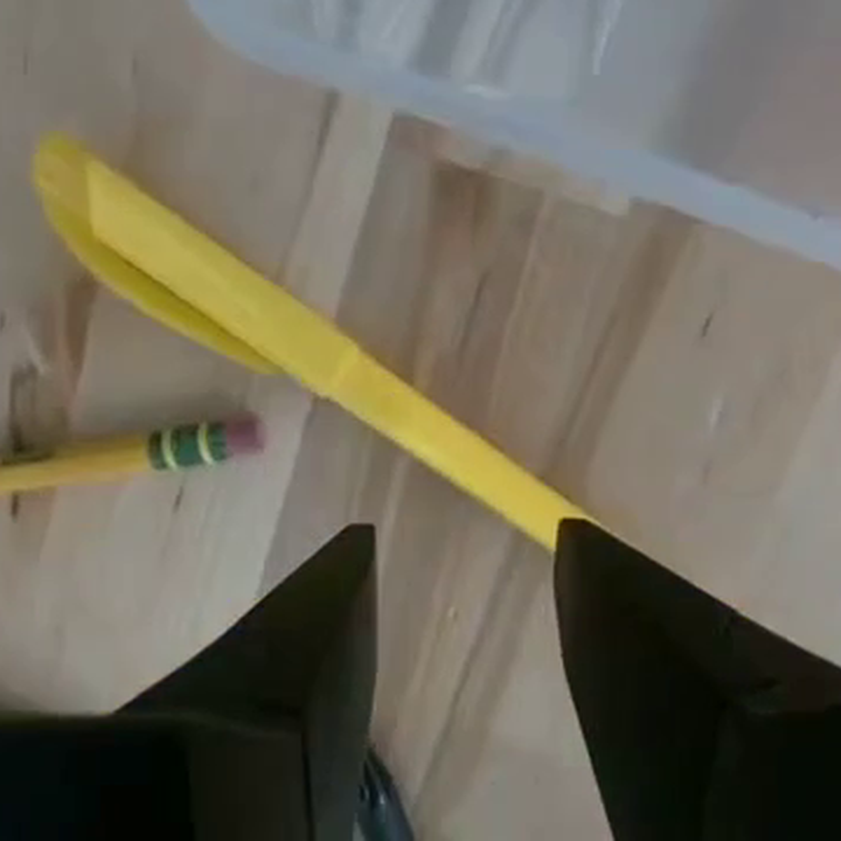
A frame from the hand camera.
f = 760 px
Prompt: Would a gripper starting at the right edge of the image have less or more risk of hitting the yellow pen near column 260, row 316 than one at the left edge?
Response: Less

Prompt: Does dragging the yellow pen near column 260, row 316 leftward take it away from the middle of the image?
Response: Yes

